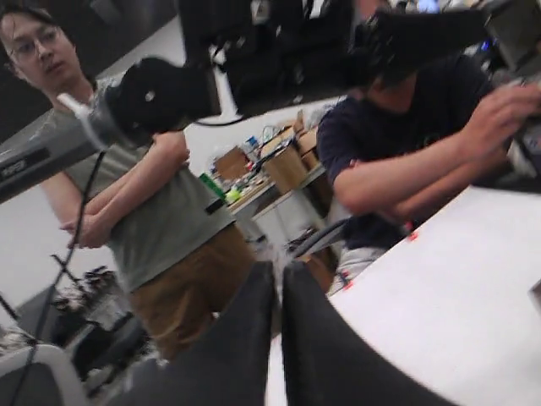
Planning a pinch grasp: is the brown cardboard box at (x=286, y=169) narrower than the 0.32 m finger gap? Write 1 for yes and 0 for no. 1
